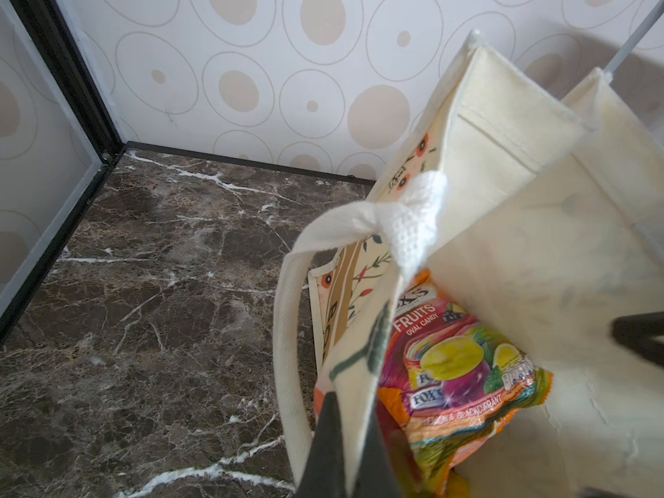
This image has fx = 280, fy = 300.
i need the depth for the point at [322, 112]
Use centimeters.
45.7 cm.
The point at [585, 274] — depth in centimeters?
18.0 cm.
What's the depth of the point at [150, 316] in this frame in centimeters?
32.6 cm.
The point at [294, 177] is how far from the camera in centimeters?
48.8 cm.
